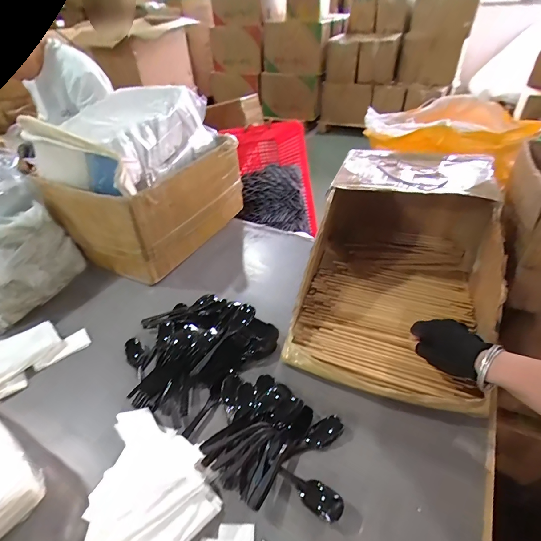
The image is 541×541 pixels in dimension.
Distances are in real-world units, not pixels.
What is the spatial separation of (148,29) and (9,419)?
6.082ft

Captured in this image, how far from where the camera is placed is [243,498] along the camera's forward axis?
1.358 feet

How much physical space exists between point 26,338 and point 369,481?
2.059 ft

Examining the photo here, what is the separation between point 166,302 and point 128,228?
17.9cm

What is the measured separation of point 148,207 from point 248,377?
383 mm

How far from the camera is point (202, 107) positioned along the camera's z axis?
0.823 m

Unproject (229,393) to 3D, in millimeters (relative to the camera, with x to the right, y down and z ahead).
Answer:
(-64, 192, 521)

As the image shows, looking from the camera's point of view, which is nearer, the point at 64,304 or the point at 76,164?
the point at 76,164

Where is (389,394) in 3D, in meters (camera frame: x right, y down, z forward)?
(0.177, 0.185, 0.495)

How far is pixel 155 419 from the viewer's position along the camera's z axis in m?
0.502

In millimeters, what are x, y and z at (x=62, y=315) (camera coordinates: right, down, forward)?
(-445, 96, 715)

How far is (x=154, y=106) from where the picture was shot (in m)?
0.734

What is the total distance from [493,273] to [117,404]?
65.8 centimetres

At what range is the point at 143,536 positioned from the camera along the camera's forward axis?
1.196 feet

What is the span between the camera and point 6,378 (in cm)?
56.1

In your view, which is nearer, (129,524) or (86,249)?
(129,524)

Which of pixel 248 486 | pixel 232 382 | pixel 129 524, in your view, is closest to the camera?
pixel 129 524

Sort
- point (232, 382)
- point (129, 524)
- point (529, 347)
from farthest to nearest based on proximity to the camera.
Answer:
1. point (529, 347)
2. point (232, 382)
3. point (129, 524)

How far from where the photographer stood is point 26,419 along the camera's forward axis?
1.704ft

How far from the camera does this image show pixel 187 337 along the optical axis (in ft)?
1.987

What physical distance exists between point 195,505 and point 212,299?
1.174ft

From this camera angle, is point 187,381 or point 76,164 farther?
point 76,164

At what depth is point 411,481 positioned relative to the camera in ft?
1.425
